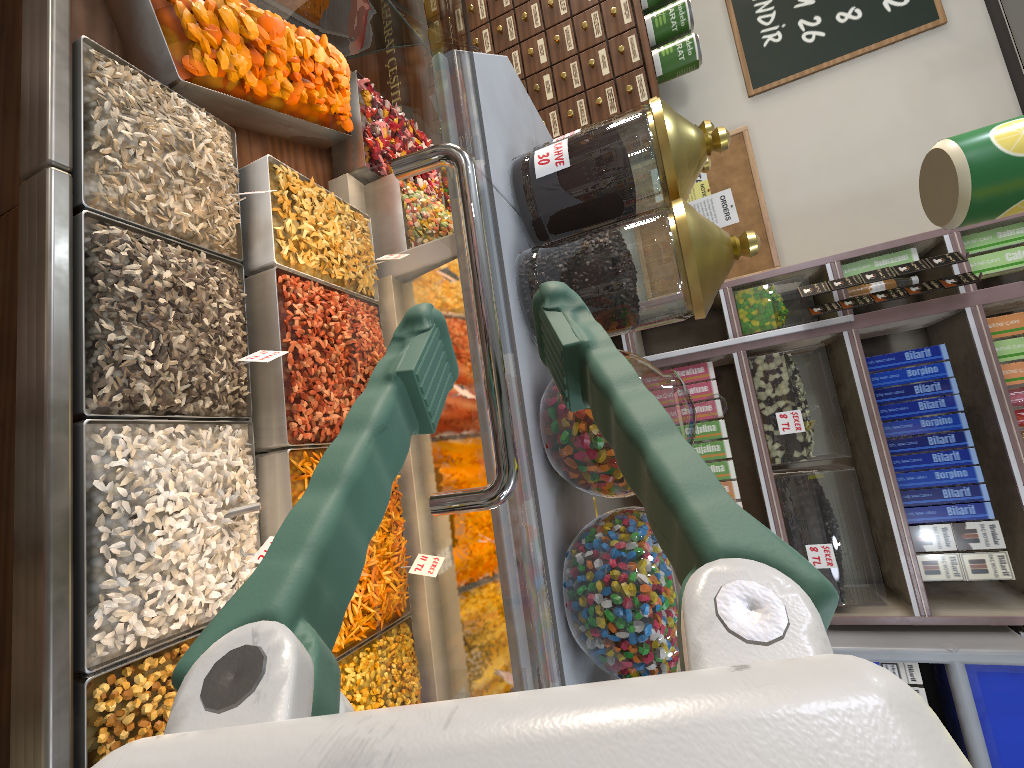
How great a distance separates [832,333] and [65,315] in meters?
1.78

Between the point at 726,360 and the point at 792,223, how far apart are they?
61.1 cm

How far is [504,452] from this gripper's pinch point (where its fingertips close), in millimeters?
50

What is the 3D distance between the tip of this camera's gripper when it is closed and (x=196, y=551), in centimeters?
72.4

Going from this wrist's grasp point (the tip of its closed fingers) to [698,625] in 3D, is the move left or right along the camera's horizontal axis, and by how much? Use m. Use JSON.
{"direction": "right", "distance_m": 0.033}

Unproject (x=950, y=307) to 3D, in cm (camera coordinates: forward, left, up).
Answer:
(133.5, -125.0, 21.8)

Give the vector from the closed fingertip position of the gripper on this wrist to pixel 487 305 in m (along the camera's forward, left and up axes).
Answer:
(0.027, 0.004, 0.015)

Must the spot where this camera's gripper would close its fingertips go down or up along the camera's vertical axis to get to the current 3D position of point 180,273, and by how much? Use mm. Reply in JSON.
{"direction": "up", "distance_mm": 154}

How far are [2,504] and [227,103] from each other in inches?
31.25

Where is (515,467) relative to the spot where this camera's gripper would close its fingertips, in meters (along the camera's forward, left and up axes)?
(0.018, -0.008, -0.053)

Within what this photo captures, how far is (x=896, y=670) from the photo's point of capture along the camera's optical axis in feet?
4.13

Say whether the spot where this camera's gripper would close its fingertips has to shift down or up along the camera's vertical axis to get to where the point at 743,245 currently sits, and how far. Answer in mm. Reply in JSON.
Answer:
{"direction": "up", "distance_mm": 212}

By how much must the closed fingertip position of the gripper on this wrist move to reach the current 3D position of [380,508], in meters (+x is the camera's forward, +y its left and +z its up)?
(-0.056, 0.027, -0.051)

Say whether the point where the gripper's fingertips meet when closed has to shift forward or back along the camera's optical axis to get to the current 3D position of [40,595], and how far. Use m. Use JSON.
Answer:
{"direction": "forward", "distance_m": 0.381}

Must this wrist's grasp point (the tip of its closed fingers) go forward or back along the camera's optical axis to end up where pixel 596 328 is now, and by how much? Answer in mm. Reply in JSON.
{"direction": "back", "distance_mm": 32}

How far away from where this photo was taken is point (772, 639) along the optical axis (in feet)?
0.20

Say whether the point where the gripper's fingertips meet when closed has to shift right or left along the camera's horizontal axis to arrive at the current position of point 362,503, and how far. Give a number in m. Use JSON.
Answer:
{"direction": "left", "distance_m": 0.029}

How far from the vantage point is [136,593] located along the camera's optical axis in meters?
0.62

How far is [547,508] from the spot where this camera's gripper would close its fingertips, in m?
0.65

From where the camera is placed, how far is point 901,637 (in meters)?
1.29
